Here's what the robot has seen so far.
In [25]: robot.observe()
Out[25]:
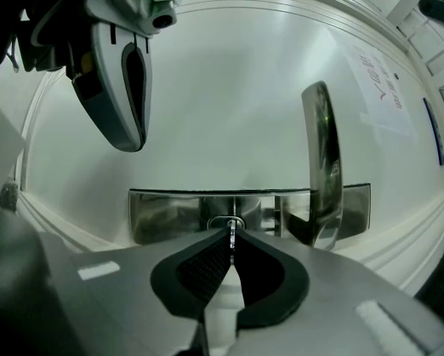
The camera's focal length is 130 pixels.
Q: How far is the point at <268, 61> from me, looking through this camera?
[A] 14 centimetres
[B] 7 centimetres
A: A
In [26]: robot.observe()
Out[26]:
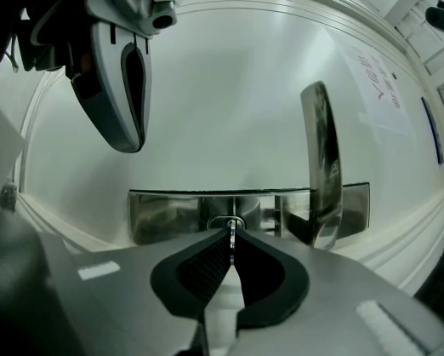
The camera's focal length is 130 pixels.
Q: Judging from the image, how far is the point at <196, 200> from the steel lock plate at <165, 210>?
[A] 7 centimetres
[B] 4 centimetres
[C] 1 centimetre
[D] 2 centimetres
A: B
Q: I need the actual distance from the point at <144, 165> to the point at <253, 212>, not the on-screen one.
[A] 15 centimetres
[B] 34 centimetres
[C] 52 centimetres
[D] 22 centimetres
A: A
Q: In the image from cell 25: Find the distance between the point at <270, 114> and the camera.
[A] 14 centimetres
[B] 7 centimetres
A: A
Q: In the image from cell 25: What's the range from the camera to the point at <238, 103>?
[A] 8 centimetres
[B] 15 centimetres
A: B
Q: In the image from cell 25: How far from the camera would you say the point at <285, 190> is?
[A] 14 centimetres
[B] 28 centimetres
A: A
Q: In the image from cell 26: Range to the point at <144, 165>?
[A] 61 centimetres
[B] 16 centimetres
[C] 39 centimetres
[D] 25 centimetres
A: B
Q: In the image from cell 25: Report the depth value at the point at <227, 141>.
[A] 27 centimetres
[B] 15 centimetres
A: B
